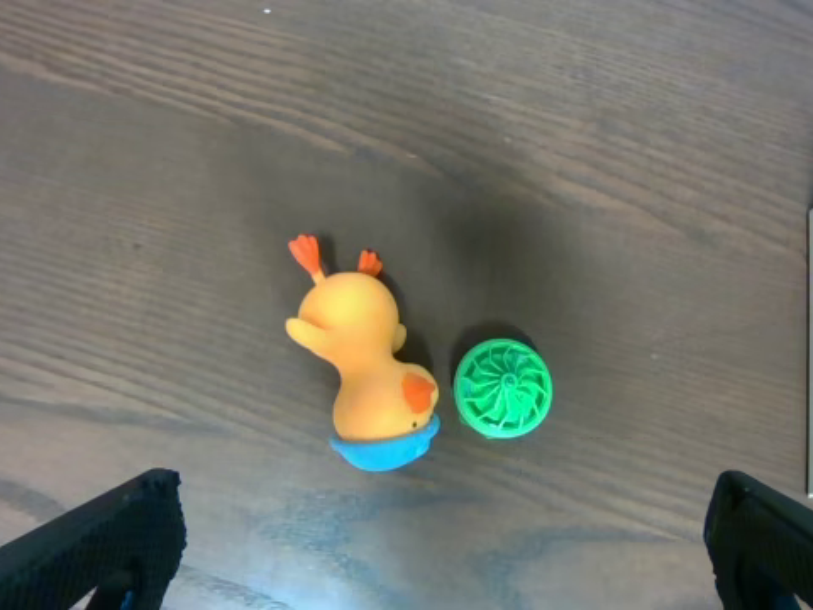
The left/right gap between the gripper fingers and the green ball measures 3.4 cm to the right.
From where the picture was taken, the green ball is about 28.2 cm away.
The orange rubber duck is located 18.0 cm from the end effector's fingertips.
